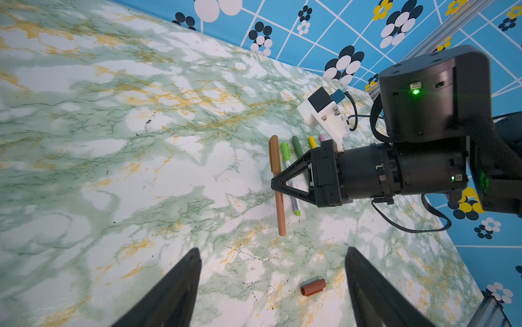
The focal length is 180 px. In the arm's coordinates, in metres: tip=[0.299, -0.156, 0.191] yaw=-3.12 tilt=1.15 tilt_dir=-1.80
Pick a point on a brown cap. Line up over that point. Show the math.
Brown cap: at (316, 286)
Going straight down, the gripper lands at: (200, 277)
Offset right in the picture ≈ 0.167 m
Offset up in the picture ≈ -0.010 m
Picture right, in the arm's axes = (cos(yaw), sin(yaw)) = (cos(-3.12), sin(-3.12)) = (-1.000, -0.022)
Picture up, in the arm's axes = (-sin(yaw), cos(yaw)) = (0.022, -1.000)
Move = offset right × picture right + offset up × picture up = 0.167 × (-1.000, -0.022) + (-0.010) × (0.022, -1.000) = (-0.167, 0.006) m
Target = tip + move = (0.299, -0.156) + (-0.167, 0.006) = (0.132, -0.150) m
Distance to move = √((-0.167)² + 0.006²) = 0.167 m
Lined up before the move (within 0.02 m)? 0.167 ≥ 0.02, so no
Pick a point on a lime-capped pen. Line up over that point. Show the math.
Lime-capped pen: at (285, 147)
Going straight down, the gripper lands at: (200, 277)
Offset right in the picture ≈ 0.123 m
Offset up in the picture ≈ 0.213 m
Picture right, in the arm's axes = (cos(yaw), sin(yaw)) = (cos(-3.12), sin(-3.12)) = (-1.000, -0.022)
Picture up, in the arm's axes = (-sin(yaw), cos(yaw)) = (0.022, -1.000)
Move = offset right × picture right + offset up × picture up = 0.123 × (-1.000, -0.022) + 0.213 × (0.022, -1.000) = (-0.118, -0.216) m
Target = tip + move = (0.299, -0.156) + (-0.118, -0.216) = (0.181, -0.372) m
Distance to move = √((-0.118)² + (-0.216)²) = 0.246 m
Lined up before the move (within 0.02 m)? 0.246 ≥ 0.02, so no
